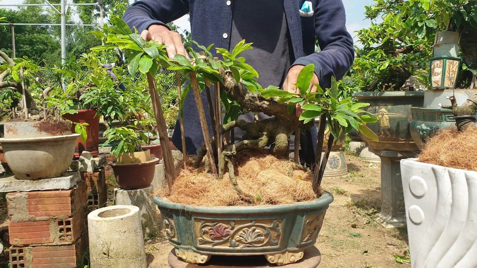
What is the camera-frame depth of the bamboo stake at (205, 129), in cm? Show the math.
Edge pixels: (192, 71), (214, 173)
Real span parallel to the image plane ≈ 32.3 cm
Apparent span = sqrt((214 - 192)^2 + (173 - 71)^2) = 104 px
Focal length ≈ 380 px
Distance from the camera = focal length * real span / apparent span = 380 * 32.3 / 104 = 118.0 cm
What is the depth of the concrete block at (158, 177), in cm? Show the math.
Edge pixels: (162, 160), (154, 191)
Real span parallel to the image plane ≈ 42.5 cm
Apparent span = sqrt((162 - 154)^2 + (191 - 160)^2) = 32 px
Distance from the camera = focal length * real span / apparent span = 380 * 42.5 / 32 = 504.7 cm
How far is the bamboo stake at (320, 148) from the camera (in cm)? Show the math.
Edge pixels: (323, 113), (314, 191)
Real span parallel to the image plane ≈ 25.3 cm
Apparent span = sqrt((323 - 314)^2 + (191 - 113)^2) = 79 px
Distance from the camera = focal length * real span / apparent span = 380 * 25.3 / 79 = 121.7 cm
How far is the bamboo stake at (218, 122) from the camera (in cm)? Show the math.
Edge pixels: (217, 82), (220, 173)
Real span parallel to the image plane ≈ 28.8 cm
Apparent span = sqrt((220 - 217)^2 + (173 - 82)^2) = 91 px
Distance from the camera = focal length * real span / apparent span = 380 * 28.8 / 91 = 120.3 cm
